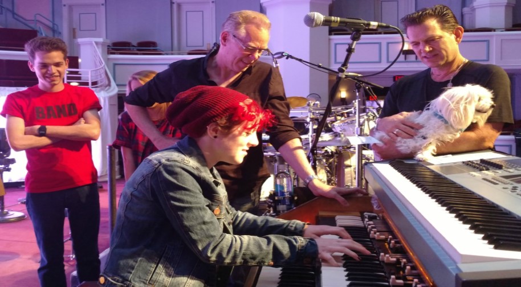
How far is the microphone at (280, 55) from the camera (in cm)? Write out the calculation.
Edge pixels: (273, 56), (288, 53)
Actual size parallel to the image plane ≈ 12.0 cm
Size in the image = sqrt((288 - 273)^2 + (56 - 53)^2) = 15 px
Focal length ≈ 490 px
Distance = focal length * actual size / size in the image = 490 * 12.0 / 15 = 392.0 cm
